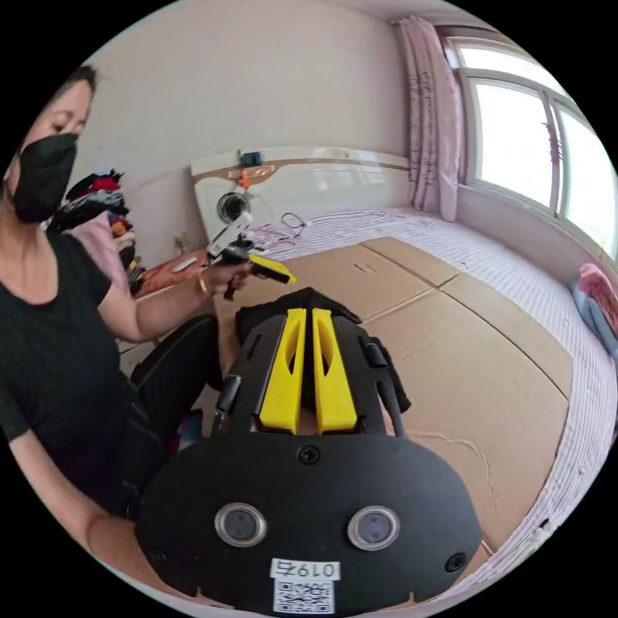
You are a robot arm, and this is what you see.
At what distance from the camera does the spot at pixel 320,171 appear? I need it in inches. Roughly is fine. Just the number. 53
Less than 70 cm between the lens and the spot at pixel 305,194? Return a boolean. false
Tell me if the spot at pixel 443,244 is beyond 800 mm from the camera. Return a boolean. true
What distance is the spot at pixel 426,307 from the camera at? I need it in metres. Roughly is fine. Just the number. 0.59
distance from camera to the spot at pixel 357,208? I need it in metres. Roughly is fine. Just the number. 1.64
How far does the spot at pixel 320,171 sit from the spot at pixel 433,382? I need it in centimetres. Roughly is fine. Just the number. 167
